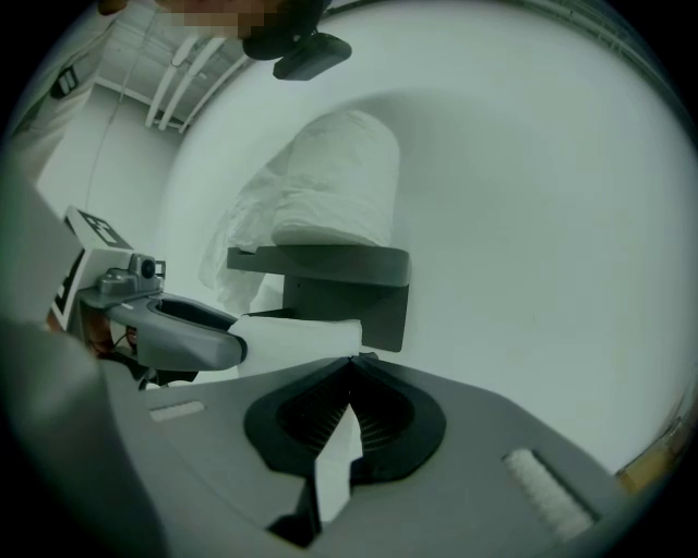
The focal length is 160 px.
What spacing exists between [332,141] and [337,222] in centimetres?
6.0

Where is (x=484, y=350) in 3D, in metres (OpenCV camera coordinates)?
(0.135, 0.075, 0.132)

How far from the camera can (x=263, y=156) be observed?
0.864 feet

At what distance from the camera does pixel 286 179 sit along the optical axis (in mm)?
91

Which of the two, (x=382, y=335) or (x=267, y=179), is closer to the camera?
(x=267, y=179)

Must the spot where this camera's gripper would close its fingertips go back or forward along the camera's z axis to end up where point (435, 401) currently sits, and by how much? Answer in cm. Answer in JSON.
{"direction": "back", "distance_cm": 5.3}

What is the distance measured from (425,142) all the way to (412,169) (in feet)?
0.15

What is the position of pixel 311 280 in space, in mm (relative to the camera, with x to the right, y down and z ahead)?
(-52, 5, 210)

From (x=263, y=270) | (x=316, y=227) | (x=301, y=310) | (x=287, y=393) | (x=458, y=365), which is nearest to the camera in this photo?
(x=287, y=393)

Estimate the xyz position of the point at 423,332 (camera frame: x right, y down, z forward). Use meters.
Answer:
(0.075, 0.058, 0.157)

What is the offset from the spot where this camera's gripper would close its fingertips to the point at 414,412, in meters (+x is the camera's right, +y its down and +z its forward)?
(0.031, -0.002, -0.058)

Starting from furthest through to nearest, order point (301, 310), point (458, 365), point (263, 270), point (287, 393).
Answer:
point (301, 310)
point (458, 365)
point (263, 270)
point (287, 393)

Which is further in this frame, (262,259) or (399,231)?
(399,231)

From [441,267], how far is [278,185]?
180 mm

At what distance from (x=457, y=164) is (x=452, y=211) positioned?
6.1 centimetres

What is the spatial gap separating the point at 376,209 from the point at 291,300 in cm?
17.9

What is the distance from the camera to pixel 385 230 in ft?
0.33

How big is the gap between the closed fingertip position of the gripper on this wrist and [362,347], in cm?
8.3

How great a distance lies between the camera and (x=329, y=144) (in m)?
0.09

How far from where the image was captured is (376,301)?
17.5 centimetres

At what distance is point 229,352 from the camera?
3.80 inches

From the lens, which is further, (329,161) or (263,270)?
(263,270)

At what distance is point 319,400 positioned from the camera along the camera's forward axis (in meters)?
0.07

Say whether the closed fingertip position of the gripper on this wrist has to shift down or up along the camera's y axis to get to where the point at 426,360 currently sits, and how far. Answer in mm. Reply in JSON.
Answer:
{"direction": "down", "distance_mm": 36}

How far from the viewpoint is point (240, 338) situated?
0.11 meters

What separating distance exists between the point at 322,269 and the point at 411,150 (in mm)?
185

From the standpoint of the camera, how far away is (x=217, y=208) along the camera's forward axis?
12.69 inches
